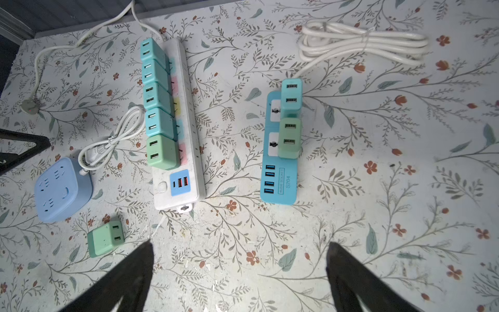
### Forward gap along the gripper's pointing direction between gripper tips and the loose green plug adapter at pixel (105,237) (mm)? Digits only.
148

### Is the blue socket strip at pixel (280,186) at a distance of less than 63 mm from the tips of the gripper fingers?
No

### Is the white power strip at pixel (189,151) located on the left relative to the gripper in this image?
Yes

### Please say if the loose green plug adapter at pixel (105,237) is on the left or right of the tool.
left

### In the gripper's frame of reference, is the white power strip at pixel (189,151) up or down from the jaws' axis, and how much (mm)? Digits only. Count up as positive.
-40

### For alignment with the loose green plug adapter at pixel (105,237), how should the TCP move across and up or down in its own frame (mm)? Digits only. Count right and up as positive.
[-228, -171]

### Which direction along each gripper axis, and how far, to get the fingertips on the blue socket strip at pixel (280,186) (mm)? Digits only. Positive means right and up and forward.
[57, -60, 133]

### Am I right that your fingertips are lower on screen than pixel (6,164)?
Yes

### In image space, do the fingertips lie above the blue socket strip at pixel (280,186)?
No

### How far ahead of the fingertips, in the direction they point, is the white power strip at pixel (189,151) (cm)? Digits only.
19.4

